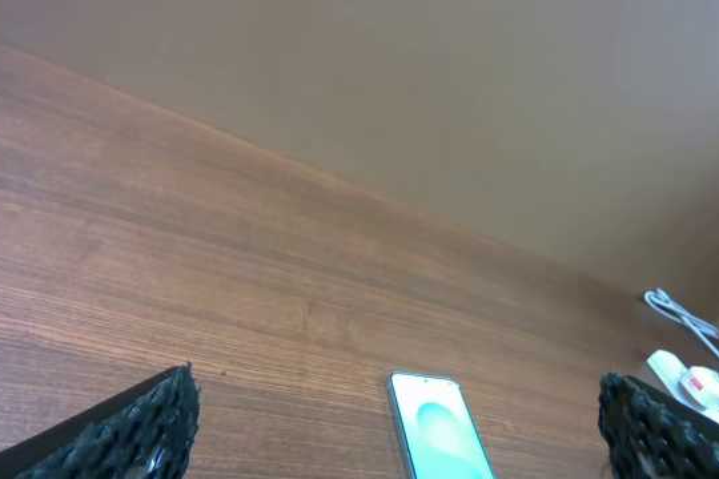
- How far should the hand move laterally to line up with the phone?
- Right 2.3 cm.
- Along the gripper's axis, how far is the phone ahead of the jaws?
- 15.5 cm.
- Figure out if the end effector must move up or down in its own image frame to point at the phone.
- Down.
